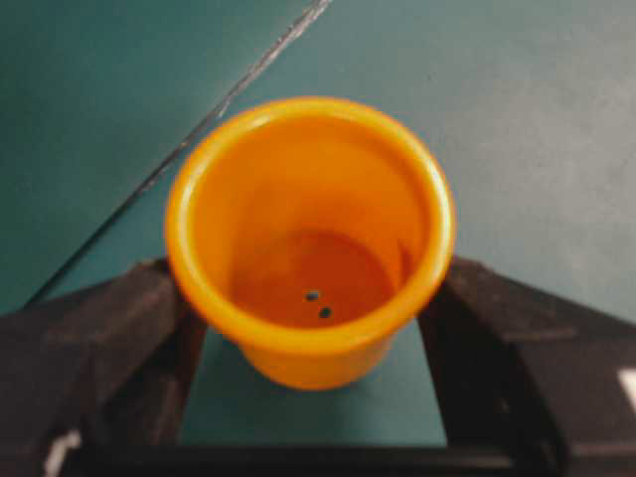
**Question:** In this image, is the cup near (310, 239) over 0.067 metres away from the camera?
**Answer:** yes

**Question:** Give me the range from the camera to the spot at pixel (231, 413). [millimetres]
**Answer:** 163 millimetres

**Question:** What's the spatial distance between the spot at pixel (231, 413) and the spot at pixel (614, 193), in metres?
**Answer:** 0.129 metres

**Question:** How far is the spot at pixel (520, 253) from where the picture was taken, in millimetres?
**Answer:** 181 millimetres

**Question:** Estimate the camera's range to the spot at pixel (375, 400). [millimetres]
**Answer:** 163 millimetres

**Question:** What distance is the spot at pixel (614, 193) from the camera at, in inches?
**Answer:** 7.4 inches

